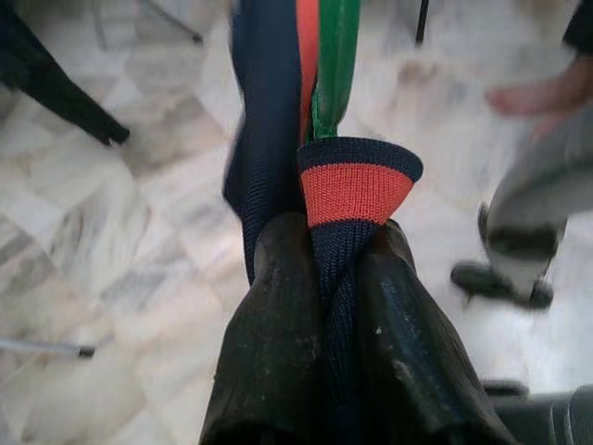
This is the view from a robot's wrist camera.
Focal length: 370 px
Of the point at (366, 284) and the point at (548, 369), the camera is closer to the point at (366, 284).
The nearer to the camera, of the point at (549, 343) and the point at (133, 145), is the point at (549, 343).
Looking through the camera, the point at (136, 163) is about 1136 mm away.
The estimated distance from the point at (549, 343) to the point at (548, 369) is 49 mm.
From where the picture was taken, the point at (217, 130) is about 1118 mm away.
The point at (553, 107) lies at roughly 886 mm from the camera.
